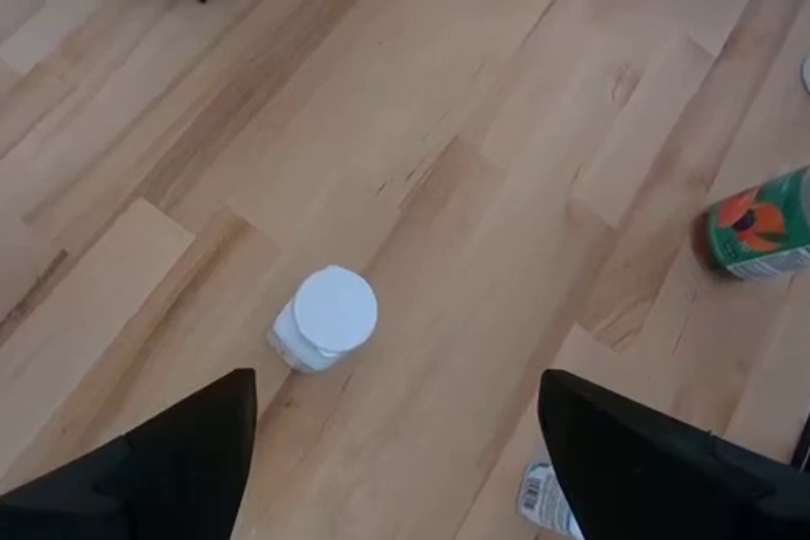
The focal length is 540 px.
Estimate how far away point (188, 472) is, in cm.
7.1
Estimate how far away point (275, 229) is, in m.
0.332
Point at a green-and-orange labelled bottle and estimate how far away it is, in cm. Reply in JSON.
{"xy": [800, 222], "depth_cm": 32.3}
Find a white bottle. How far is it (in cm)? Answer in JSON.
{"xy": [328, 317], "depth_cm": 24.5}
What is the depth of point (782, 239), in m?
0.337
